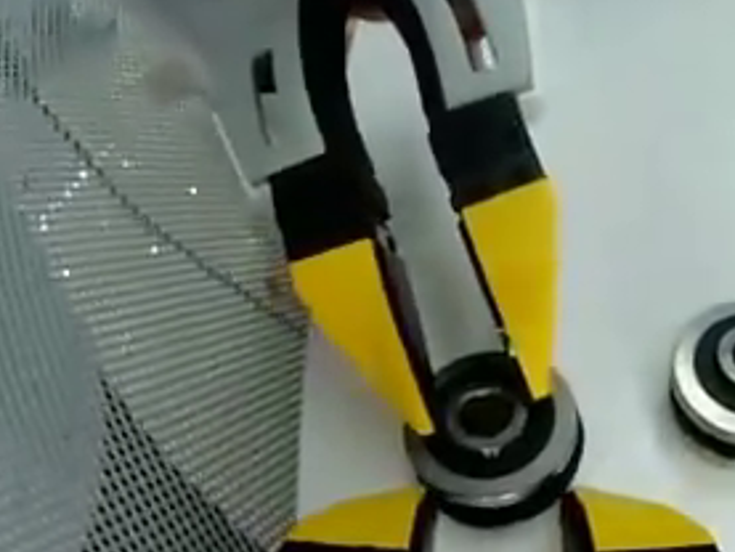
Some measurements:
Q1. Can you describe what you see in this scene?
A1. A gripper with black and yellow fingers reaches down to a round metal-and-black part that looks like a small wheel or bearing, on a pale surface. A similar round part is partly in view at the right edge, and grey mesh material fills the left side. Two more yellow-and-black finger tips show at the bottom edge.

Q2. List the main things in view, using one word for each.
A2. Gripper, wheels, mesh, surface

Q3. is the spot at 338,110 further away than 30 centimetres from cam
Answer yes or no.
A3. No

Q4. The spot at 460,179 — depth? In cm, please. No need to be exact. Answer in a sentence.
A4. The image puts the spot at 460,179 at a depth of 12 centimetres.

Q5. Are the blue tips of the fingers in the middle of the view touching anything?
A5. Those finger tips are yellow, not blue, and they are at a round metal-and-black part.

